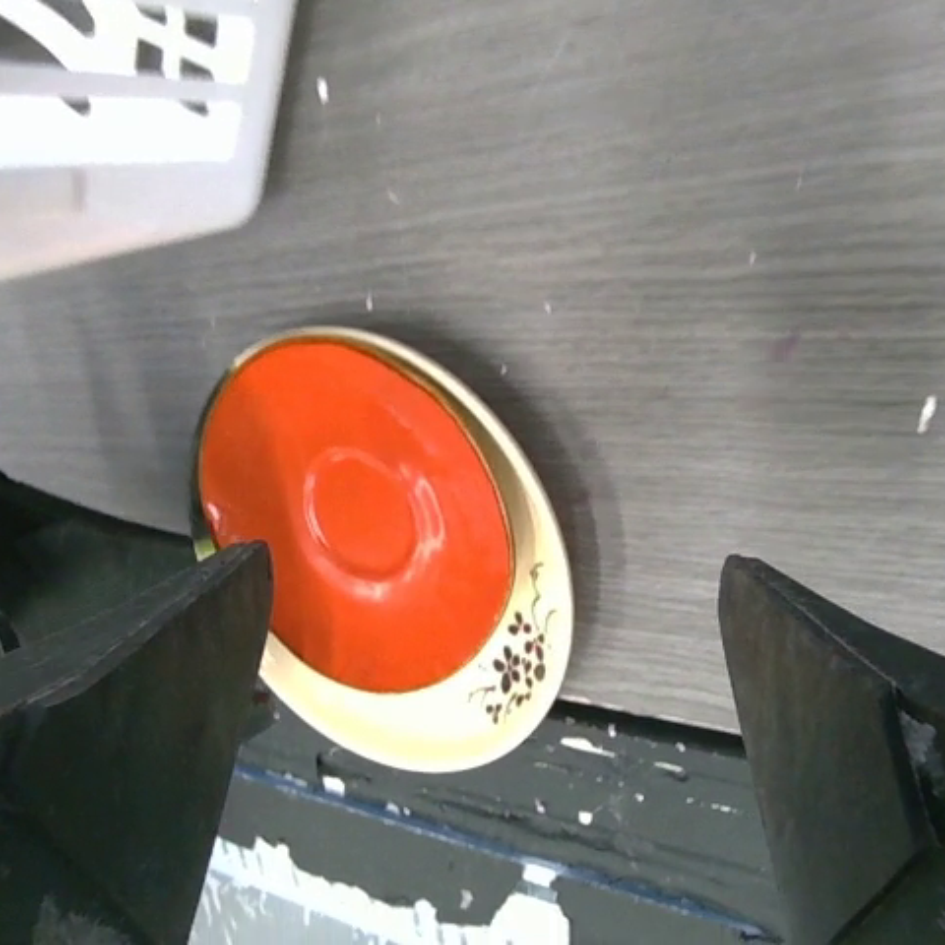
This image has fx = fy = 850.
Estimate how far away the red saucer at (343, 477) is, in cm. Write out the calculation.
True size ≈ 11.4 cm
Edge pixels: (257, 355), (457, 669)
Size in pixels = √((457 - 257)² + (669 - 355)²) = 372 px
Depth = focal length × true size / size in pixels = 850 × 11.4 / 372 = 26.0 cm
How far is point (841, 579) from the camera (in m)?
0.216
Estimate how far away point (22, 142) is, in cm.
16.8
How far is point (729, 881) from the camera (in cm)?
26.2
